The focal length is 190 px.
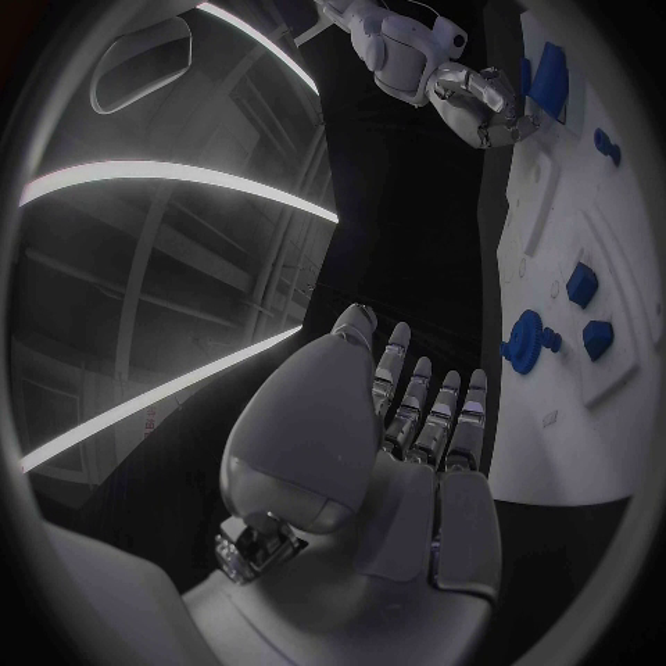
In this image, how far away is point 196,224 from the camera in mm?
1768

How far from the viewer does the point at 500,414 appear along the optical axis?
0.187 m

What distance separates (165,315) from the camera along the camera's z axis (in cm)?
180.8

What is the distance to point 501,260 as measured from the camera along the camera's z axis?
0.850 ft
